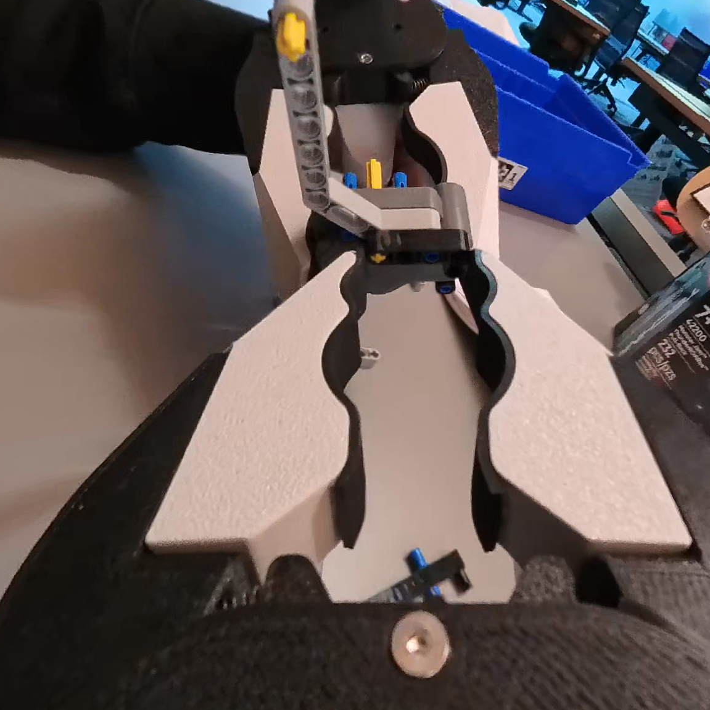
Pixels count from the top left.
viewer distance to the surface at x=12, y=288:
23 centimeters
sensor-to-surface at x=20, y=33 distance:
24 centimeters
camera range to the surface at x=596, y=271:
49 centimeters
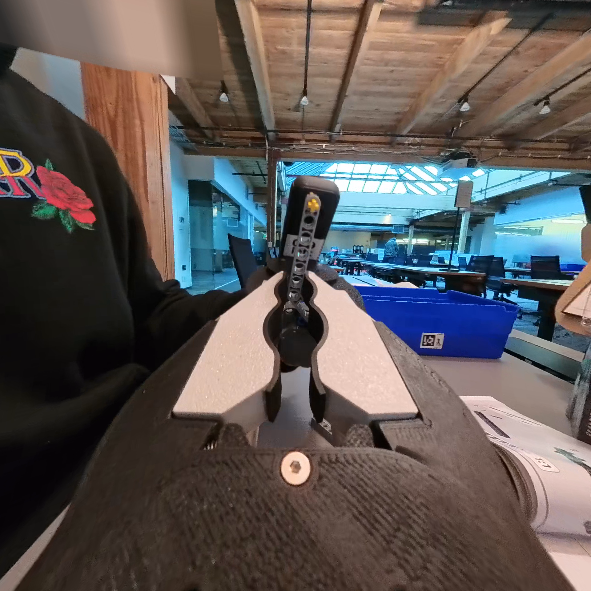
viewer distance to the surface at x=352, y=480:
5 centimeters
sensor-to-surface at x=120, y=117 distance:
74 centimeters
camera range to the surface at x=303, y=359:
16 centimeters
